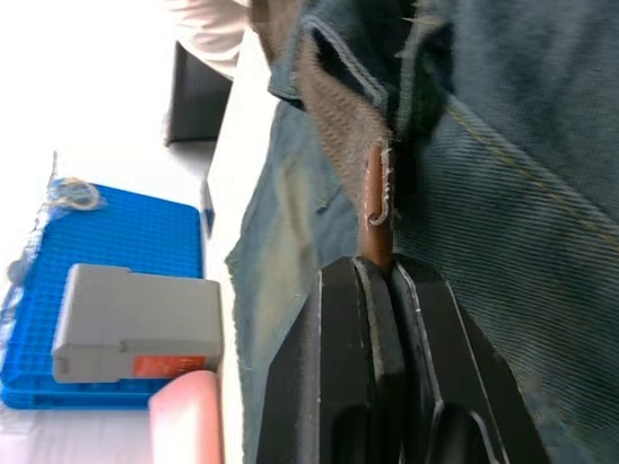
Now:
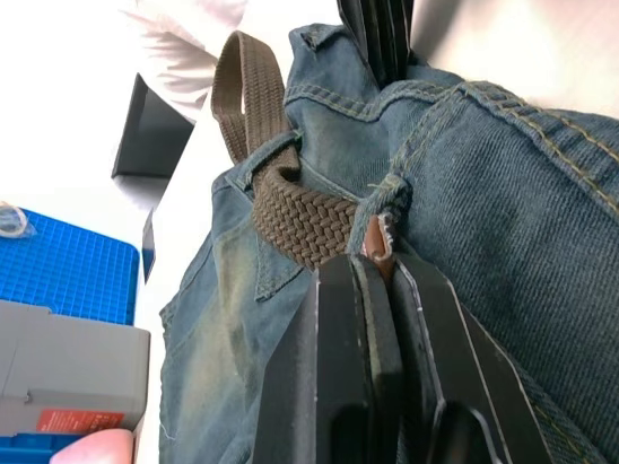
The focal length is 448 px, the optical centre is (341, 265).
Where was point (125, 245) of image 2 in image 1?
[187, 207]
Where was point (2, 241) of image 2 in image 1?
[80, 213]
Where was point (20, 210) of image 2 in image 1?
[91, 185]
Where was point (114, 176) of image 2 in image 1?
[168, 144]
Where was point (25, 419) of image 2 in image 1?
[122, 366]
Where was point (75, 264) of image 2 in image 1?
[144, 229]
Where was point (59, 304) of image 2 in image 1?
[136, 265]
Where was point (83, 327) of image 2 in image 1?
[159, 282]
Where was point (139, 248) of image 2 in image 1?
[200, 209]
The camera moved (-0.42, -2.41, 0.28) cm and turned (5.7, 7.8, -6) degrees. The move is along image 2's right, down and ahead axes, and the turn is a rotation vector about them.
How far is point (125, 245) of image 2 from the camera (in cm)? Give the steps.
In image 1: (187, 207)
Lens distortion: small
With the camera's turn undone = (187, 207) rotated by (-5.7, -7.8, 6) degrees = (122, 230)
Parallax in y = 230 - 245 = -15 px
Pixels from centre = 230 - 265 = -35 px
Depth = (focal length · move down - pixels from centre · move ahead) / parallax = (448 · (-2.41) - (-35) · 0.28) / (-15) = (-1079.68 - (-9.8)) / (-15) = -1069.88 / (-15) = 71.3 cm
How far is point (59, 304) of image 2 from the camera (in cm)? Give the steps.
In image 1: (136, 265)
Lens distortion: small
With the camera's turn undone = (136, 265) rotated by (-5.7, -7.8, 6) degrees = (55, 285)
Parallax in y = 285 - 304 = -19 px
Pixels from centre = 285 - 265 = 20 px
Depth = (focal length · move down - pixels from centre · move ahead) / parallax = (448 · (-2.41) - 20 · 0.28) / (-19) = (-1079.68 - 5.6) / (-19) = -1085.28 / (-19) = 57.1 cm
